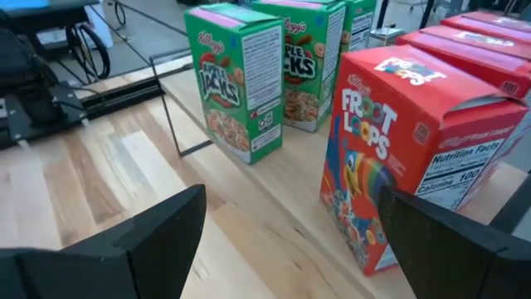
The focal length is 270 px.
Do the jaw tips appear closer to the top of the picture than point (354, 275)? Yes.
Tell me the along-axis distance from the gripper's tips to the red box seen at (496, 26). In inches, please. Roughly 3.5 in.
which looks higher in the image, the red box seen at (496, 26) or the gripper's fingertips The red box seen at (496, 26).
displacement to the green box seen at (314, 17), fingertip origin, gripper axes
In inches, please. Right: 1.0 in; up: 3.2 in; forward: 5.8 in.
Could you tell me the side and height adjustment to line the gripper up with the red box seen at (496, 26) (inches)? Right: 5.2 in; up: 2.8 in.
